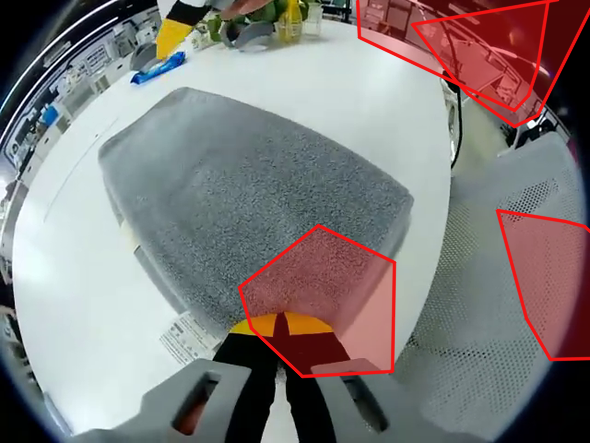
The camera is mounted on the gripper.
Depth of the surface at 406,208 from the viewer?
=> ~13.9 centimetres
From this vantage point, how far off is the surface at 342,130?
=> ~19.7 centimetres
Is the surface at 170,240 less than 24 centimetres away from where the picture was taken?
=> Yes
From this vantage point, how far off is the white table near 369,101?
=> ~23.1 centimetres
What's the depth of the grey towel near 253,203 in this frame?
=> ~14.0 centimetres
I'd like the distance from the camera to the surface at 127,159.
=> ~17.1 centimetres
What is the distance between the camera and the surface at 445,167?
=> ~18.5 centimetres
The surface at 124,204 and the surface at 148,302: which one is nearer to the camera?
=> The surface at 148,302
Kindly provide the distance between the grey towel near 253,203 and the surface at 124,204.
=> ~14.0 centimetres
